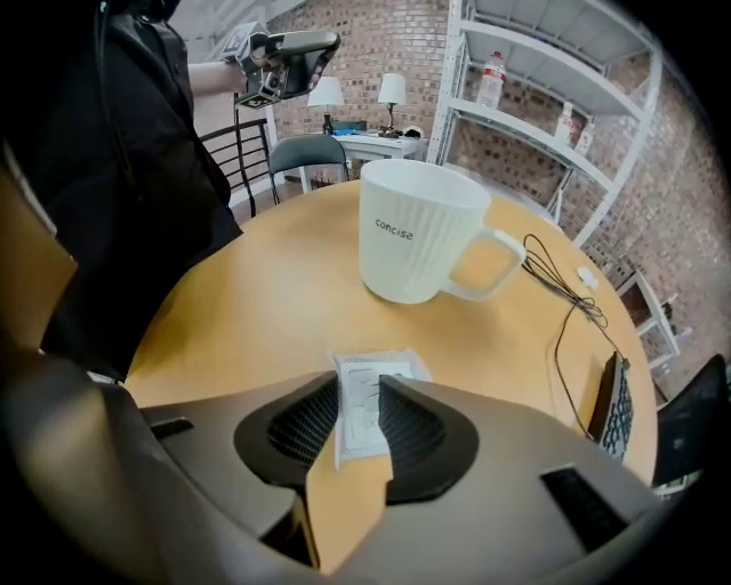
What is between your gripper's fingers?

A small white packet

What's the depth to the table at pixel <251, 309>? In m, please. Roughly is fine.

0.18m

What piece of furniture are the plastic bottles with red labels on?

The white metal shelf

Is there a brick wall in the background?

Yes, there is

Compared with the spot at <214, 328>, is the spot at <505, 191> closer to the camera? (Y/N)

N

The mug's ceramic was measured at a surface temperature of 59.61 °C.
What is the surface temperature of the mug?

59.61 °C

